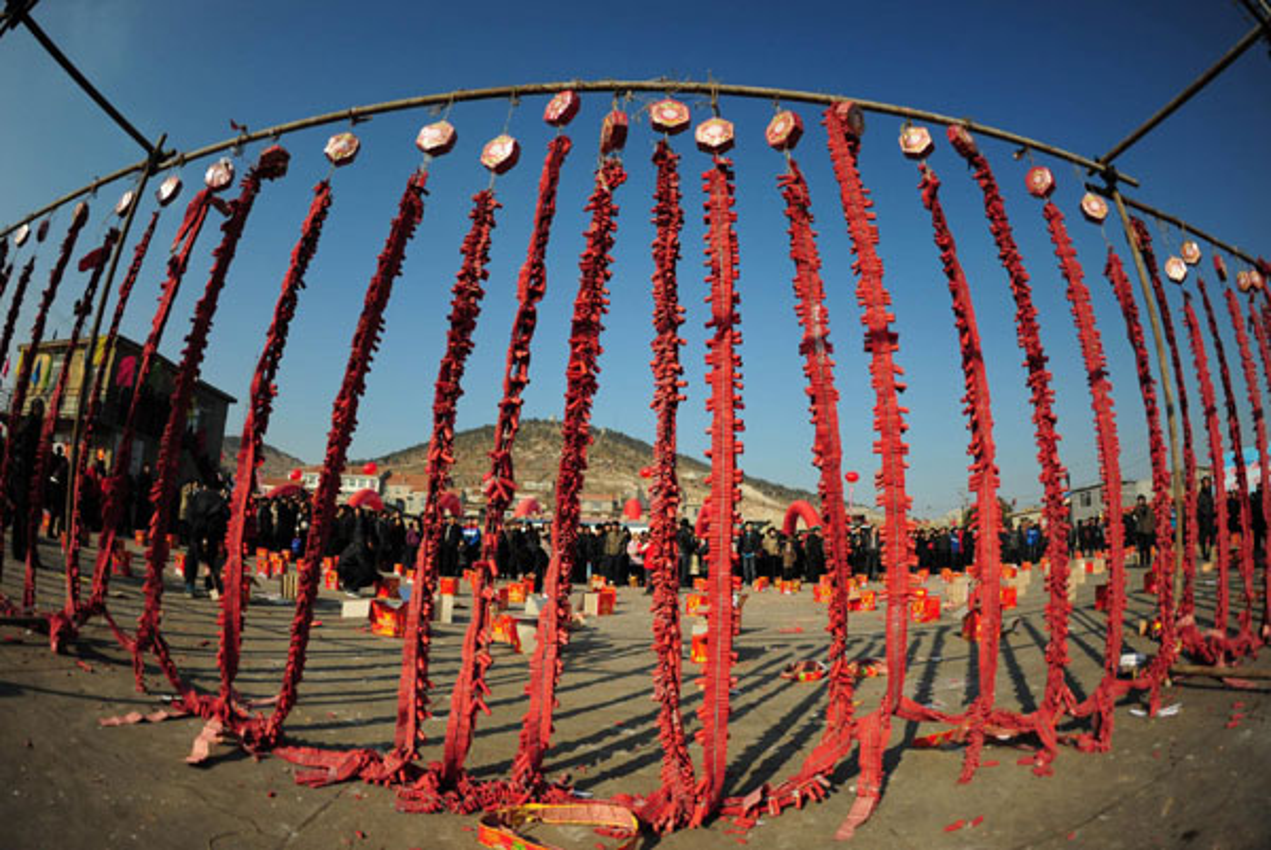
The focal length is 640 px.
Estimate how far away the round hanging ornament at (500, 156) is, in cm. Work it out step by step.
Edges: (500, 134), (500, 174)
Actual span ≈ 26.3 cm
Span in the image = 174 - 134 = 40 px
Depth = focal length × actual span / span in the image = 640 × 26.3 / 40 = 420.8 cm
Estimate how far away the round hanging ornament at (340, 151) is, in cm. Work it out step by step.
Edges: (323, 150), (360, 150)
Actual span ≈ 27.3 cm
Span in the image = 360 - 323 = 37 px
Depth = focal length × actual span / span in the image = 640 × 27.3 / 37 = 472.2 cm
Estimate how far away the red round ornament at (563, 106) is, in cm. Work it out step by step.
Edges: (562, 90), (562, 127)
Actual span ≈ 23.6 cm
Span in the image = 127 - 90 = 37 px
Depth = focal length × actual span / span in the image = 640 × 23.6 / 37 = 408.2 cm
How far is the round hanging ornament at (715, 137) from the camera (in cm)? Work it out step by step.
Edges: (694, 135), (735, 135)
Actual span ≈ 24.0 cm
Span in the image = 735 - 694 = 41 px
Depth = focal length × actual span / span in the image = 640 × 24.0 / 41 = 374.6 cm
